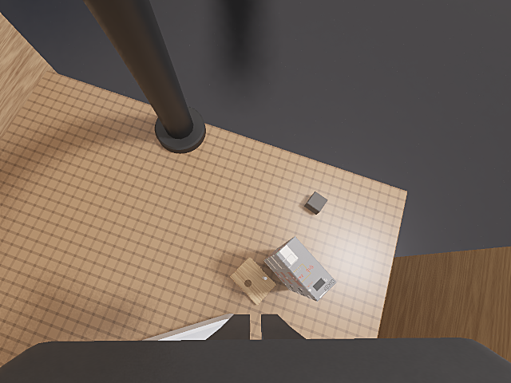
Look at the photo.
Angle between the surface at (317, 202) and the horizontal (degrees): 0
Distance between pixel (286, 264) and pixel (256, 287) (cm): 17.9
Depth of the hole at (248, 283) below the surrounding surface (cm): 0.9
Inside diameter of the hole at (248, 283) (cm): 1.2
